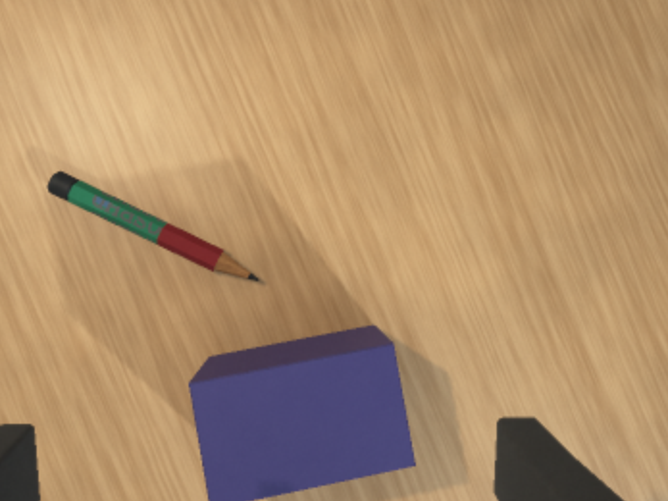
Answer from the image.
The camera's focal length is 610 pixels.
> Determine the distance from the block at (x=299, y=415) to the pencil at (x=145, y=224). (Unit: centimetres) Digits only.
10.8
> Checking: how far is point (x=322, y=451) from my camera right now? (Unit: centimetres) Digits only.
22.6
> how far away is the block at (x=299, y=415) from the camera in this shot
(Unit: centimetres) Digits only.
22.5
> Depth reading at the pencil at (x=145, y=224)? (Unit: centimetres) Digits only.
26.6
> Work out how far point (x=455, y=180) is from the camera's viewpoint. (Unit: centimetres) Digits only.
28.5
